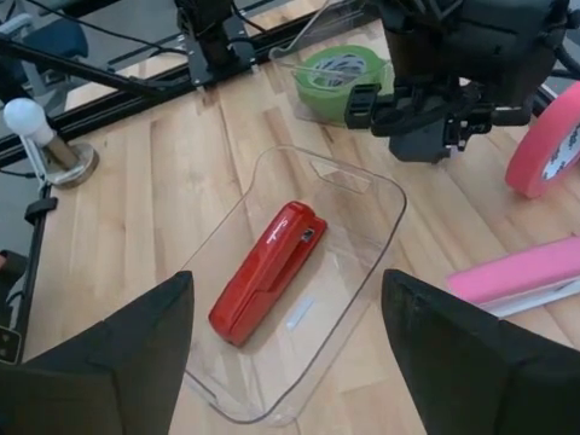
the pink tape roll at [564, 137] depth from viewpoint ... 376 mm.
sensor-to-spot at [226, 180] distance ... 579 mm.
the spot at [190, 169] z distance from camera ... 611 mm.
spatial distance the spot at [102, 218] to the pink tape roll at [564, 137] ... 589 mm.
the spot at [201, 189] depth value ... 581 mm.
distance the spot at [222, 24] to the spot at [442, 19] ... 477 mm.
